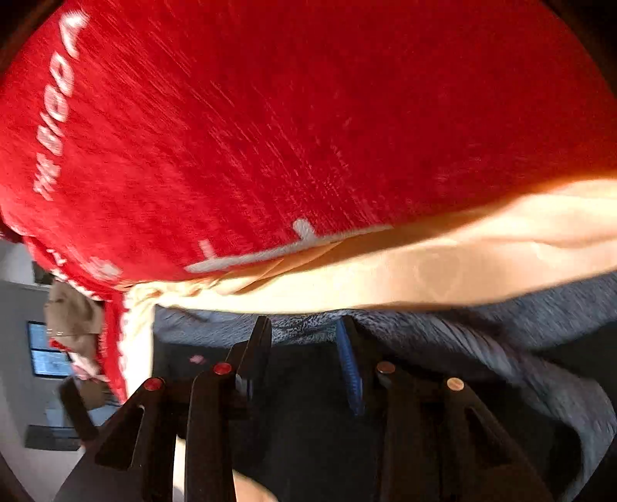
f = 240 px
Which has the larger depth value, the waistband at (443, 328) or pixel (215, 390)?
The waistband at (443, 328).

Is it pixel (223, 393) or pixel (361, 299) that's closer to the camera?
Pixel (223, 393).

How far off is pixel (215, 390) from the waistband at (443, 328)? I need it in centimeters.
10.2 centimetres.

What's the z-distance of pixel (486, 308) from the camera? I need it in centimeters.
9.2 centimetres.

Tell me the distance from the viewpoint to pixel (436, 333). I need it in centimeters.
9.9 centimetres.

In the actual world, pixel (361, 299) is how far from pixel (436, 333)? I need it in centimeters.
4.4 centimetres.

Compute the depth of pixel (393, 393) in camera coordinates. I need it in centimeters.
6.2 centimetres.

